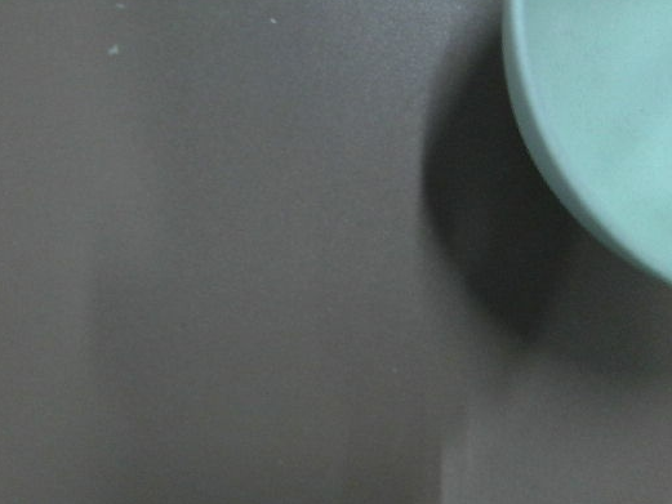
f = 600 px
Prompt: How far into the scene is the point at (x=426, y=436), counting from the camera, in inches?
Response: Roughly 7.0 inches from the viewpoint.

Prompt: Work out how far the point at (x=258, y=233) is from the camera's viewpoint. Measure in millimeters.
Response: The point at (x=258, y=233) sits about 178 millimeters away.

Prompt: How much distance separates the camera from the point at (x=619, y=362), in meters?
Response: Maybe 0.178 meters.

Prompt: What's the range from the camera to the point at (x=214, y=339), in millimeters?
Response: The depth is 178 millimeters.

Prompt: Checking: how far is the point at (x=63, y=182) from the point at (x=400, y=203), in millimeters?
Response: It comes to 99 millimeters.

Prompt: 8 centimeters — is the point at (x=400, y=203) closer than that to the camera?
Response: Nope

